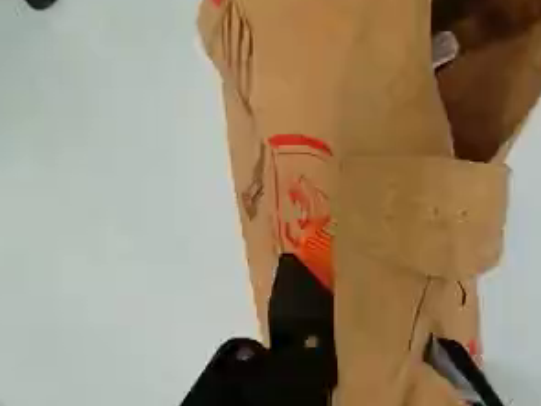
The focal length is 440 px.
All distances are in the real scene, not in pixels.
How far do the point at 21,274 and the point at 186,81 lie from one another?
2.301ft

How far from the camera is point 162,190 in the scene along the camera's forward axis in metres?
1.187

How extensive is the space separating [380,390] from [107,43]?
1.181m

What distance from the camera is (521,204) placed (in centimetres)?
99.3

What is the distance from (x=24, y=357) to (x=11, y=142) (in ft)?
1.960

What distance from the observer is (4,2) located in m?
1.167

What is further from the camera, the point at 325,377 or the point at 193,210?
the point at 193,210

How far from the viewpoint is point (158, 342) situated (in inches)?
50.10

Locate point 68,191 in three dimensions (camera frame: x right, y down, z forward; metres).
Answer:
(-0.520, -0.032, 1.240)

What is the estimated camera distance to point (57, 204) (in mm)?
1254

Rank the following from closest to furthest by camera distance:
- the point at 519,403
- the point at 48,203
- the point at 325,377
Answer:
the point at 325,377
the point at 519,403
the point at 48,203

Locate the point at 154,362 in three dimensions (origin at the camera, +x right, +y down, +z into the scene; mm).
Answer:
(-305, 430, 1286)

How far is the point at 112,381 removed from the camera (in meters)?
1.322

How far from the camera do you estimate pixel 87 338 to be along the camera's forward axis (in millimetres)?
1315

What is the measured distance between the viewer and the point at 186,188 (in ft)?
3.847

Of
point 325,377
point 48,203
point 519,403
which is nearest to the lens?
point 325,377

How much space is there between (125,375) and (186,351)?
0.189m

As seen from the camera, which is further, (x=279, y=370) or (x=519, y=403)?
(x=519, y=403)

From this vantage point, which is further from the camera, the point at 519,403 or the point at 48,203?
the point at 48,203

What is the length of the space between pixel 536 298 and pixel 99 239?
1136 mm

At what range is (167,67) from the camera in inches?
43.99

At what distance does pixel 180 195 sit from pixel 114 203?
17.8 centimetres

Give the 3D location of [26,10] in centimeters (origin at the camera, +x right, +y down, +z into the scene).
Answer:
(-60.5, -48.4, 115.9)
